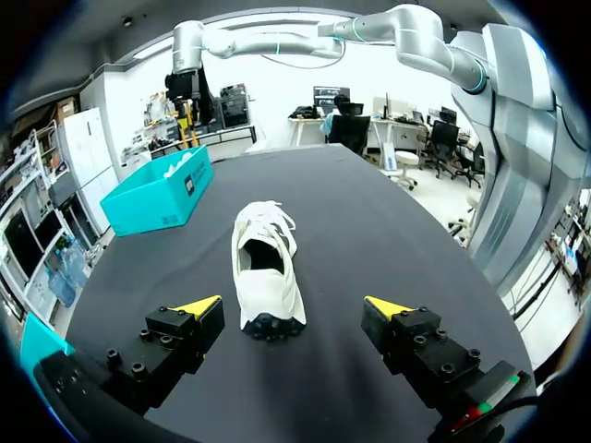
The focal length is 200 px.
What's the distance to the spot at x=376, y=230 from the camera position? I'd say 15.7 in.
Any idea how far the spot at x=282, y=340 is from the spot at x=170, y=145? About 118.6 in, straight-line.
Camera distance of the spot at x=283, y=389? Roughly 6.8 in.
